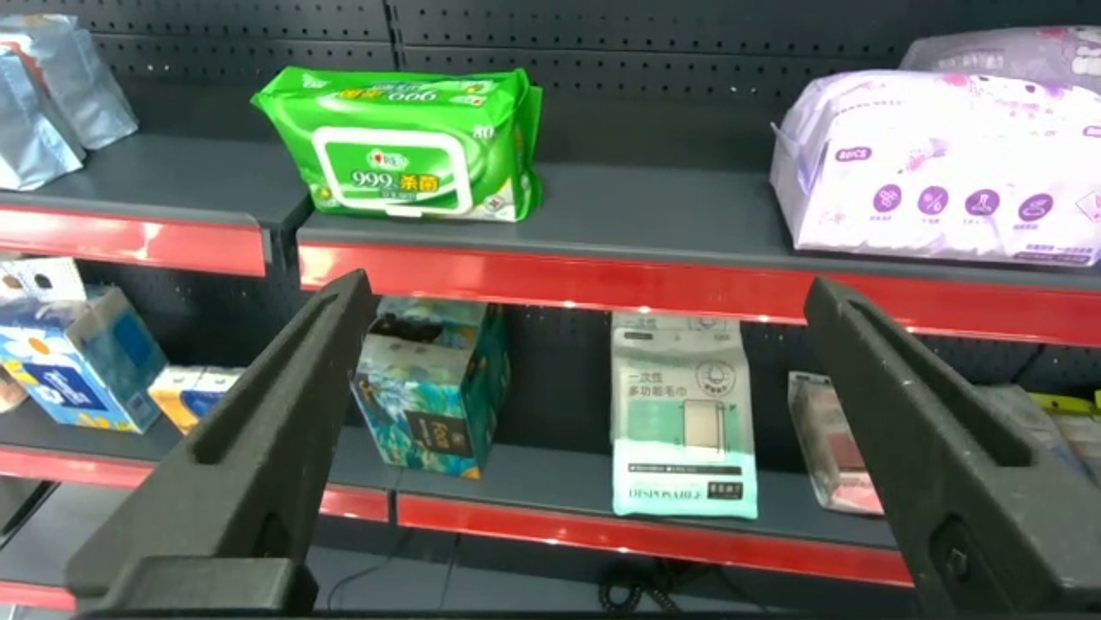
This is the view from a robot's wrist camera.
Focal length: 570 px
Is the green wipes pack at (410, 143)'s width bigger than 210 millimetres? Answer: no
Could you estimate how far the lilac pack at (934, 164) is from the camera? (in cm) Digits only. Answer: 36.8
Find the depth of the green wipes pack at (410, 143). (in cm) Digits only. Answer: 39.7
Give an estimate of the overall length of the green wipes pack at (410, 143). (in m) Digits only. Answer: 0.183
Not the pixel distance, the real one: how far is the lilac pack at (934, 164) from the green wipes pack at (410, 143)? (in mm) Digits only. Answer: 353
